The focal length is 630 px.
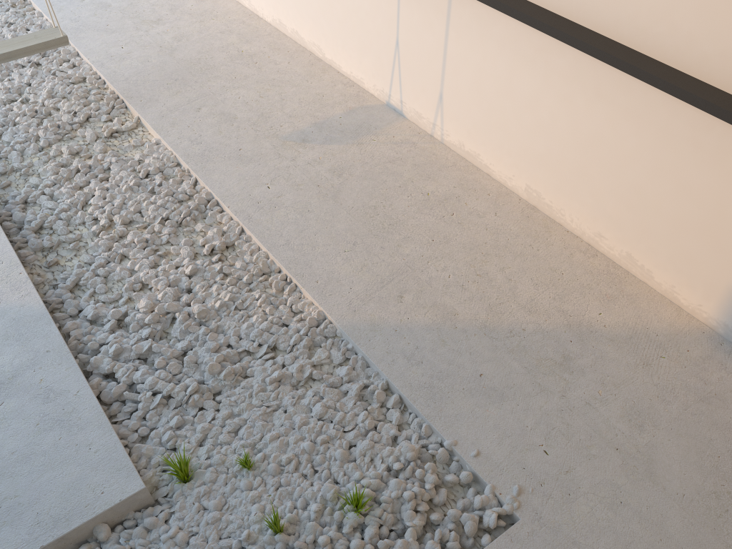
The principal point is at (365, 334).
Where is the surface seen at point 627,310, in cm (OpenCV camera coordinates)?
(97, -9, 235)

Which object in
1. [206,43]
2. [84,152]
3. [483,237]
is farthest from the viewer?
[206,43]

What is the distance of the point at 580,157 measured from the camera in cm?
242

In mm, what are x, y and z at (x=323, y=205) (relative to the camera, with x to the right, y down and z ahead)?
(-186, -563, 2761)

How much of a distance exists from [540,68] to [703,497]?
1.61 metres

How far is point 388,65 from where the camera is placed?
3134mm

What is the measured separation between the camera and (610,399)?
2.09 meters

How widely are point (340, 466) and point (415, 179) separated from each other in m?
1.48

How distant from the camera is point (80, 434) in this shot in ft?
6.38

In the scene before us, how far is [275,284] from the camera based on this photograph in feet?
8.07

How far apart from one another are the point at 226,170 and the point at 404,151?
2.76 ft

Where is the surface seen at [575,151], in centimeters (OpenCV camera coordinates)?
(81, -70, 242)

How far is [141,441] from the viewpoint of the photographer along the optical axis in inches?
81.1

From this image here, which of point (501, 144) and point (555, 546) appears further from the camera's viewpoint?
point (501, 144)

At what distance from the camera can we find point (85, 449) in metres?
1.91

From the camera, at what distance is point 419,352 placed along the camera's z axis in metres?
2.22

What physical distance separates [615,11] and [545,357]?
1.14 metres

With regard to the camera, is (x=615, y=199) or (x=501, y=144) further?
(x=501, y=144)

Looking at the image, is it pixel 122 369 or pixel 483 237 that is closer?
pixel 122 369

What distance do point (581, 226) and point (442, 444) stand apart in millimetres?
1155

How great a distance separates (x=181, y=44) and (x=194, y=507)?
9.77 ft

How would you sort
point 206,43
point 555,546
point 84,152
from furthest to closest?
point 206,43 > point 84,152 > point 555,546

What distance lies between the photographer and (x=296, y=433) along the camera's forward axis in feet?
6.69
